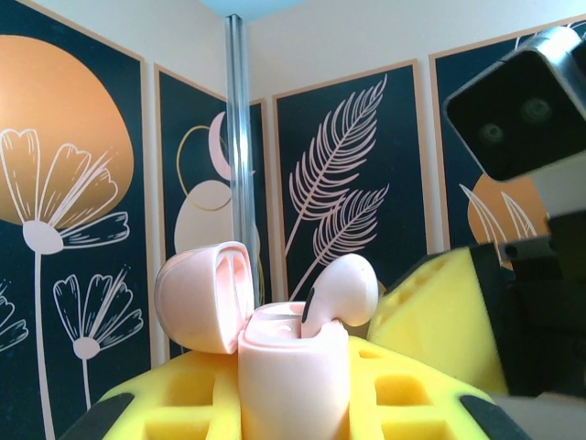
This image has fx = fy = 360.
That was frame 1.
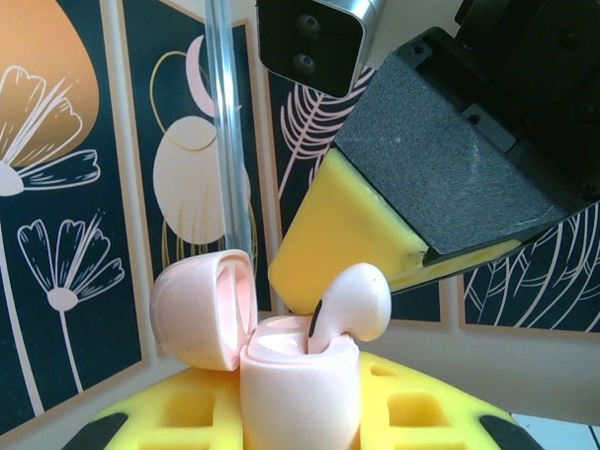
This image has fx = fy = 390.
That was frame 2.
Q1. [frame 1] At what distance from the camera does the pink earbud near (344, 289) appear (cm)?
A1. Depth: 7.4 centimeters.

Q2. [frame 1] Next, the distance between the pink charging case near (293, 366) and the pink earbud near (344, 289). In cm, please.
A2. ~2.2 centimeters

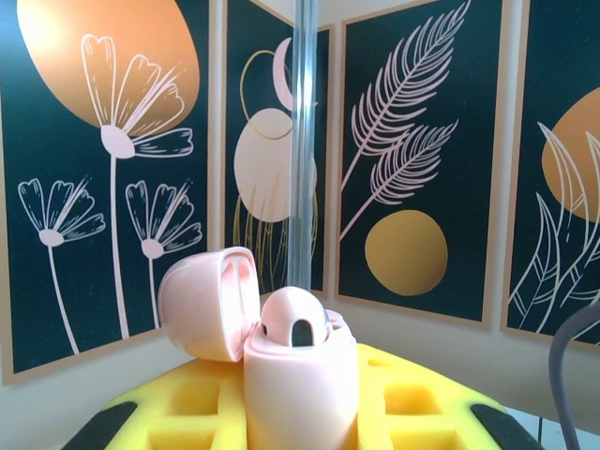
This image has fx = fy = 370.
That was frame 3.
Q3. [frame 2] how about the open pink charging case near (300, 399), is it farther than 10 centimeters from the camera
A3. no

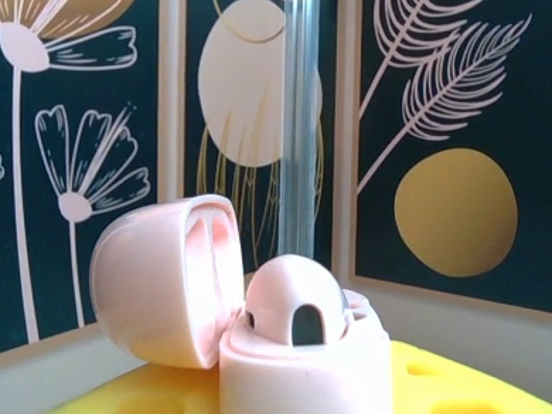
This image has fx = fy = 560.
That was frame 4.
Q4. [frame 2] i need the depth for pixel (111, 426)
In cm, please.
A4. About 5.9 centimeters.

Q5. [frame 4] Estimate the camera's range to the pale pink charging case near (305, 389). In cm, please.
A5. 6.0 centimeters, roughly.

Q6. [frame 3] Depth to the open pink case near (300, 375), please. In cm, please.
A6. Somewhere near 5.7 centimeters.

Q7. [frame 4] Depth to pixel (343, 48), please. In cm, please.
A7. About 84.8 centimeters from the camera.

